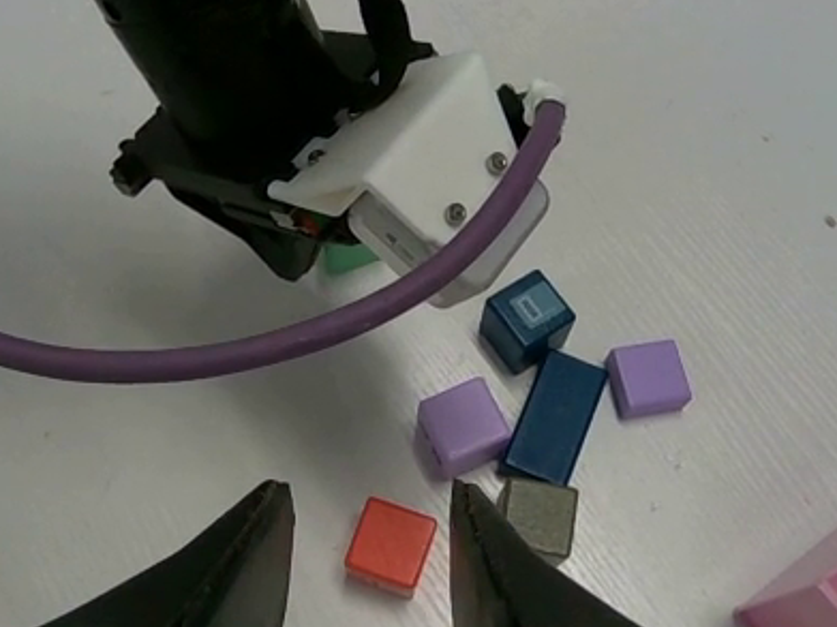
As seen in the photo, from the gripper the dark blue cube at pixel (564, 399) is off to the right.
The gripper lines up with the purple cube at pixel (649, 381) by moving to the right.
